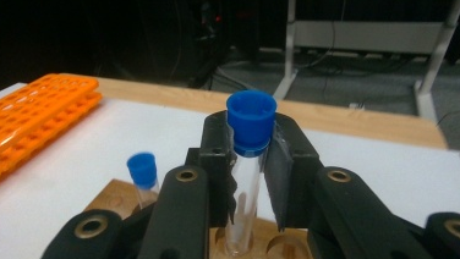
[request] Suppose two grippers wait at opposite side edges of the image. Which one, right or left, has the shorter reach to the orange rack near x=7, y=130?
A: left
B: right
[reply] A
[request] For someone standing behind the camera and facing the same way, is the blue cap near x=251, y=104 to their right or left of the blue-capped test tube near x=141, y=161?
A: left
B: right
[reply] B
[request] In an upside-down mirrored copy of this picture, flipped only top to bottom, which half holds the part of the orange rack near x=7, y=130: right or left?
A: right
B: left
[reply] B
[request] Which is safer from a crop that removes the top part of the photo, the blue-capped test tube or the blue cap near x=251, y=104?
A: the blue-capped test tube
B: the blue cap
[reply] A
[request] If I tell someone to run a cable straight from the camera to one object, which needs less cable, the blue-capped test tube or the blue cap near x=251, y=104?
A: the blue cap
B: the blue-capped test tube
[reply] A
[request] Is it wrong to say the blue-capped test tube isn't to the right of the blue cap near x=251, y=104?
A: yes
B: no
[reply] B
